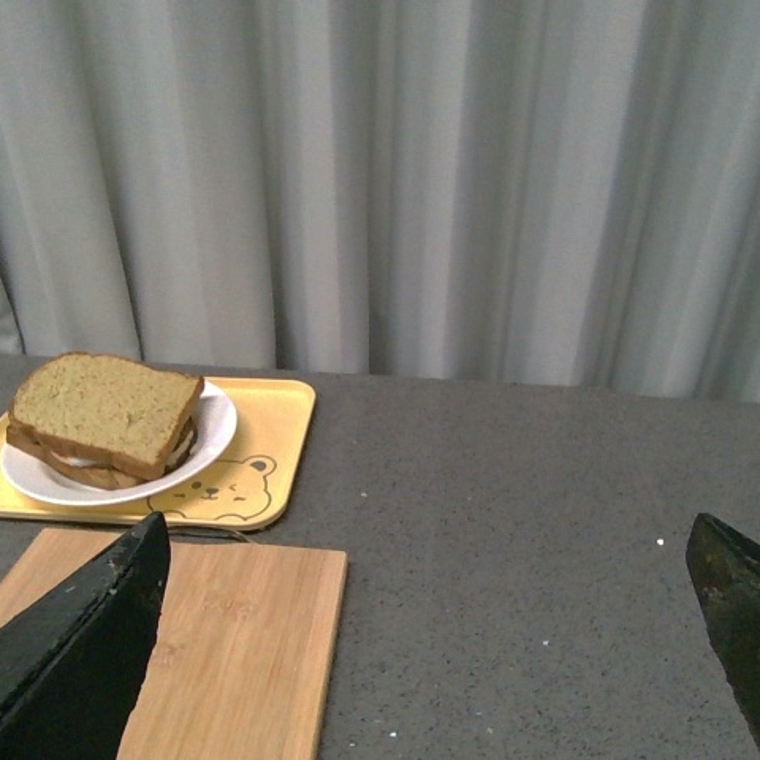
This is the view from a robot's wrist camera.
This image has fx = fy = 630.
1. Along the approach axis, how far is the cutting board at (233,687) ahead of the jaws?
(A) 150 millimetres
(B) 96 millimetres
(C) 363 millimetres
(D) 233 millimetres
(A) 150 millimetres
2. Vertically, in the gripper's view, how far is the cutting board from the jaws' center line?
(A) 260 millimetres down
(B) 260 millimetres up
(A) 260 millimetres down
3. I need to center on the cutting board. Shift left or right?
(A) left
(B) right
(A) left
